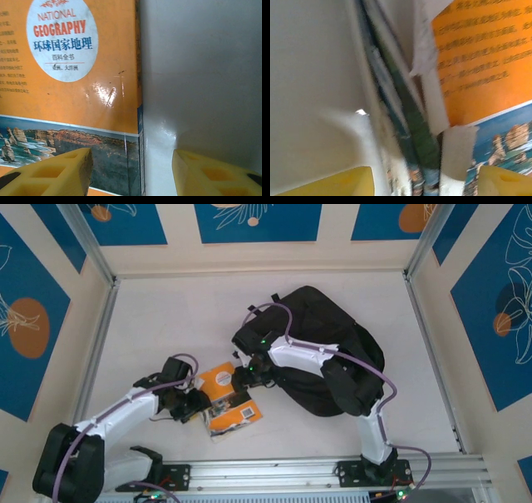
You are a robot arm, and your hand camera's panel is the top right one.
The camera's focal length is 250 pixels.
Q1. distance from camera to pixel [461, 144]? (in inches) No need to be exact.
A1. 3 inches

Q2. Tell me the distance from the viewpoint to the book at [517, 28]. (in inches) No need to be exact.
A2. 3 inches

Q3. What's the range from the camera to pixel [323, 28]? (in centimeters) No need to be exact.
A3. 7 centimeters

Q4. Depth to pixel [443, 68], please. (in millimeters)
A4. 81 millimeters

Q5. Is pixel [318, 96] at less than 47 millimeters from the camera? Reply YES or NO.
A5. NO

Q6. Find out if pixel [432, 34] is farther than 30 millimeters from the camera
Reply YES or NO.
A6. YES

